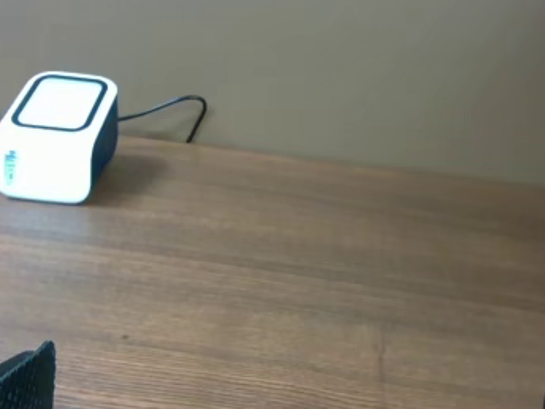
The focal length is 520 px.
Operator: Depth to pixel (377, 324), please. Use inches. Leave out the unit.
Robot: 14.9
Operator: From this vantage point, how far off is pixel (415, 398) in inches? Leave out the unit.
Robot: 12.7
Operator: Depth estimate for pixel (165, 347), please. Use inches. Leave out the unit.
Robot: 13.5
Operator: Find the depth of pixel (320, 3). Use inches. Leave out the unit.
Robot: 21.7
